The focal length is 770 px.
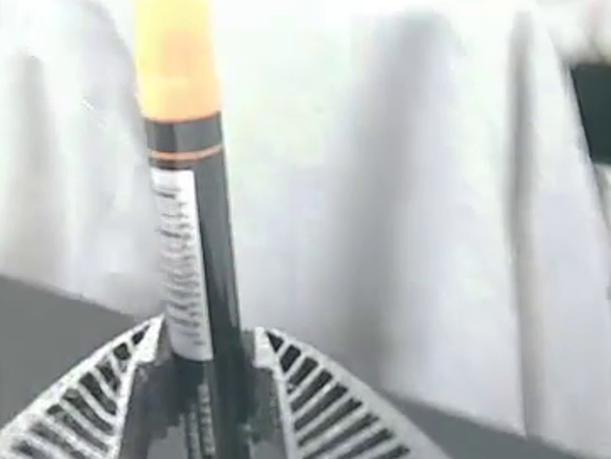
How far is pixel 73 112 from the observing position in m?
0.644

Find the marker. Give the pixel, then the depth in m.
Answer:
(180, 219), 0.116 m

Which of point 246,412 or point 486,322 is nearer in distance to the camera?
point 246,412

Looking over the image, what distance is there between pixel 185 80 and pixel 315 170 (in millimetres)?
473

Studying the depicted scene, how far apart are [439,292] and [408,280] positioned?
27 mm

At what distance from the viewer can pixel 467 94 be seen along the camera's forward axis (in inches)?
20.95

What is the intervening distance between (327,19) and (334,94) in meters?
0.053

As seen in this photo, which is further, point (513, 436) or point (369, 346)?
point (369, 346)

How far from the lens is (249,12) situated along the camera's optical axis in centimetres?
55.7

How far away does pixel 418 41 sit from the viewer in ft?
1.729

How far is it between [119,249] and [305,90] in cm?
23.5

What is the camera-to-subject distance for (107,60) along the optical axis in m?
0.628

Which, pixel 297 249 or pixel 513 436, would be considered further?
pixel 297 249

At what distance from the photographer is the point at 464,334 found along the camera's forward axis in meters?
0.578

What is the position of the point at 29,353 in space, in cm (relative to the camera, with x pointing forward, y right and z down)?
(49.9, -18.2, 8.1)

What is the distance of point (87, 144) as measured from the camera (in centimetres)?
65.2

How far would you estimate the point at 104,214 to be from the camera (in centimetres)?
67.4

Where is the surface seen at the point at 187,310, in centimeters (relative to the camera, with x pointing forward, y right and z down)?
(12.1, -1.9, 1.3)
